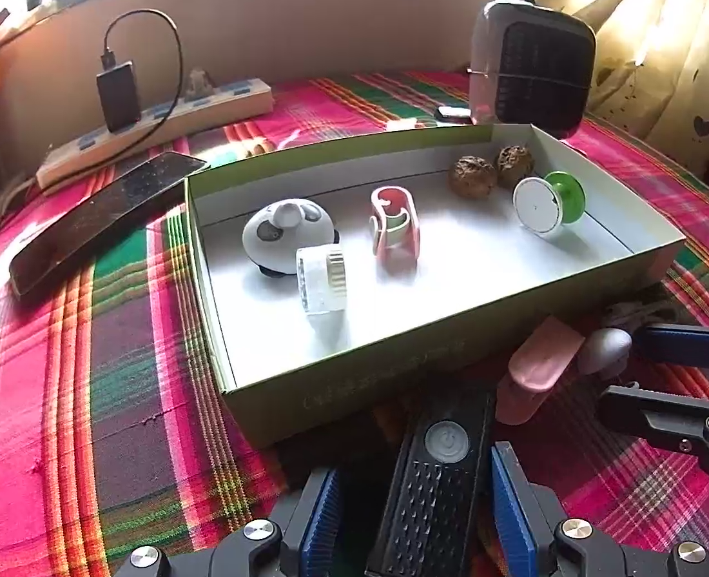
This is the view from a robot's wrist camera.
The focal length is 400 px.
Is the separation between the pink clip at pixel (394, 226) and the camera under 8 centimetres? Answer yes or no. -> No
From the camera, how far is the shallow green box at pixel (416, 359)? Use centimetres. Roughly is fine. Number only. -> 13
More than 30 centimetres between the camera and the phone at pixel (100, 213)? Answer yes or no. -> No
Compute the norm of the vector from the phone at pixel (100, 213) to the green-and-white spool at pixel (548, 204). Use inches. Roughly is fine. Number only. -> 11
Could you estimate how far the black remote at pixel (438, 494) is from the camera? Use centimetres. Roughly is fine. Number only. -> 9
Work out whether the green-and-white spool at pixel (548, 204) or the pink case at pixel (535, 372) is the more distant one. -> green-and-white spool
